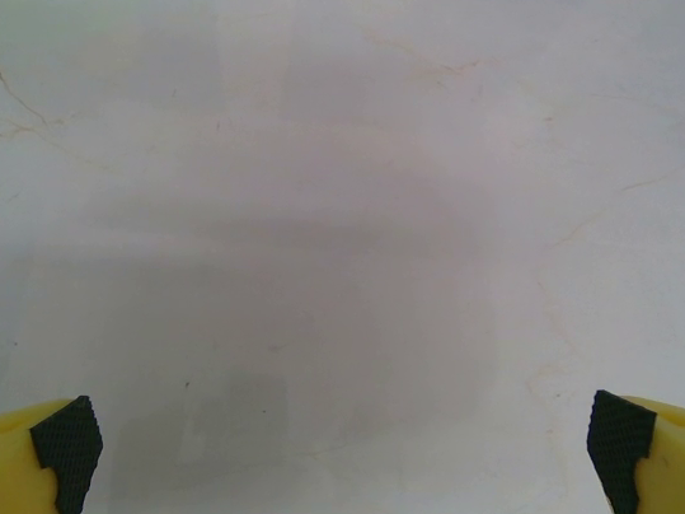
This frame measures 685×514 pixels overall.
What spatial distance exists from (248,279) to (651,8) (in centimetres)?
24.7

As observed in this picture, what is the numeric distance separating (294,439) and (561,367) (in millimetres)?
102

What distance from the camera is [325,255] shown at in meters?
0.185

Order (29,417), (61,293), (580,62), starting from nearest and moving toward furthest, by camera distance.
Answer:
(29,417) < (61,293) < (580,62)

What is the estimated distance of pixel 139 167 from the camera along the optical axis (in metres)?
0.182

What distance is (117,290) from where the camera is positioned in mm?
169

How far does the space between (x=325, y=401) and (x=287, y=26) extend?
0.508ft

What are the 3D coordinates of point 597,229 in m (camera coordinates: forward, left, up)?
(0.209, -0.106, 0.011)

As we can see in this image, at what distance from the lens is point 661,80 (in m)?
0.240

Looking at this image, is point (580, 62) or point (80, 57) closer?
point (80, 57)

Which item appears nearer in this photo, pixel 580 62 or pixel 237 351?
pixel 237 351

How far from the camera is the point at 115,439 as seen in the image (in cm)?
15.6

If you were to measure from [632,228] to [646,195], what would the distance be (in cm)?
1.9

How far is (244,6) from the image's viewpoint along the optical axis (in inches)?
8.28

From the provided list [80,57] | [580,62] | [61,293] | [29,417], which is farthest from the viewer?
[580,62]

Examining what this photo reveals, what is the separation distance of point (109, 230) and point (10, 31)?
0.309 feet

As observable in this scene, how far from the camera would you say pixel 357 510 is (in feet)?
0.535

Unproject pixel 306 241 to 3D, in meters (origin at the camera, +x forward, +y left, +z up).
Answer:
(0.185, 0.013, 0.006)

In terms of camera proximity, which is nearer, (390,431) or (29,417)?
(29,417)

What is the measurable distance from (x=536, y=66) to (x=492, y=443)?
0.166 m

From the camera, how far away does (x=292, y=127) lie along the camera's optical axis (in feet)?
0.649

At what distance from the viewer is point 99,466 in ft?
0.505

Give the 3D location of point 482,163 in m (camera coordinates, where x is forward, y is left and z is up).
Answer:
(0.209, -0.058, 0.039)
